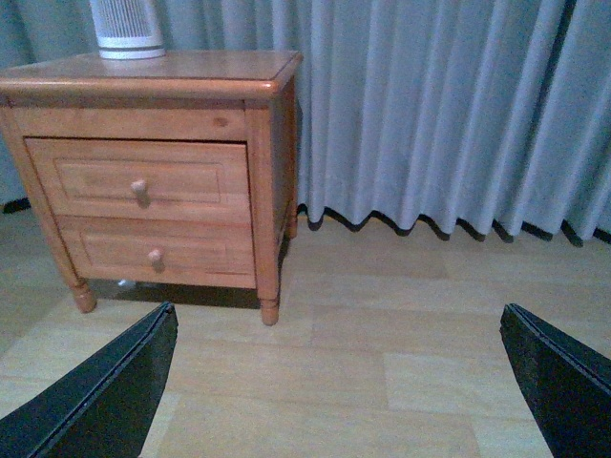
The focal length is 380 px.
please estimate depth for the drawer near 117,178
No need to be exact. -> approximately 64 cm
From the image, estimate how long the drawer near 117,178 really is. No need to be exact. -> approximately 37 cm
